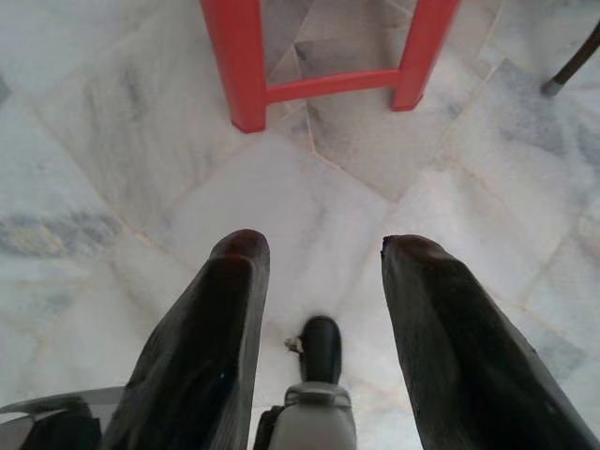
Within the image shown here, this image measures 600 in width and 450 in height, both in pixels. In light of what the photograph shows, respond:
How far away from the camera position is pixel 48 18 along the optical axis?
71.6cm

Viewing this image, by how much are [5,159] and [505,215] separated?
2.985 ft

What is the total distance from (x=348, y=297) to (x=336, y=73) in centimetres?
39.9

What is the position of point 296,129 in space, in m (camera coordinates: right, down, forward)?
(-0.004, -0.162, 0.673)

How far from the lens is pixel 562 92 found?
0.68 m

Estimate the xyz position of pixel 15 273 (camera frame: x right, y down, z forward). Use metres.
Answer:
(-0.506, 0.093, 0.671)

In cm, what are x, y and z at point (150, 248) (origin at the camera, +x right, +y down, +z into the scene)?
(-26.2, 4.9, 66.5)

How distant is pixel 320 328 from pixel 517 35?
0.64 metres

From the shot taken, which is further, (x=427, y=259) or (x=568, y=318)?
(x=568, y=318)

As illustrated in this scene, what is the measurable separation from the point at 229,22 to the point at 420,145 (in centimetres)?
40.7

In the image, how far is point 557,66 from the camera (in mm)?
677

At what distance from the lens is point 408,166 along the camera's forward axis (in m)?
0.67

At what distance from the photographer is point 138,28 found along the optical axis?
701mm

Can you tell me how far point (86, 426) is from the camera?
12.37 inches

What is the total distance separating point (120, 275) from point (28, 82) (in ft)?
1.33

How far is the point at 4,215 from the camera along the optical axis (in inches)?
26.79

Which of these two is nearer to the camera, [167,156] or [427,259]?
[427,259]

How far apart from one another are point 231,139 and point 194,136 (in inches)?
2.63

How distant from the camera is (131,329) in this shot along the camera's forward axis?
0.66 m

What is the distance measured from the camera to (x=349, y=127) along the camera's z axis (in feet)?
2.20

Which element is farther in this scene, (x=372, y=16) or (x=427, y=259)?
(x=372, y=16)
